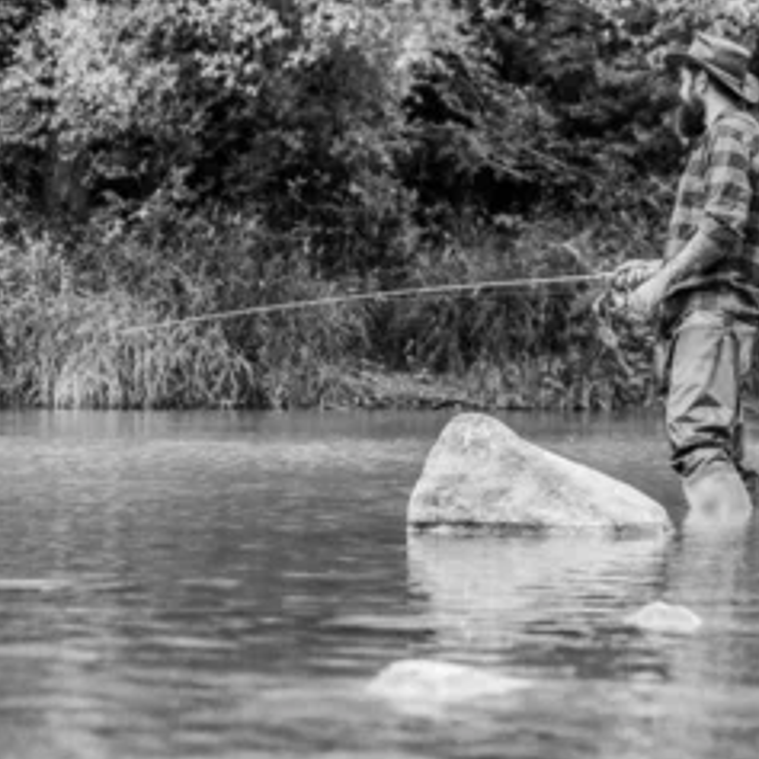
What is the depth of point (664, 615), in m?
8.50
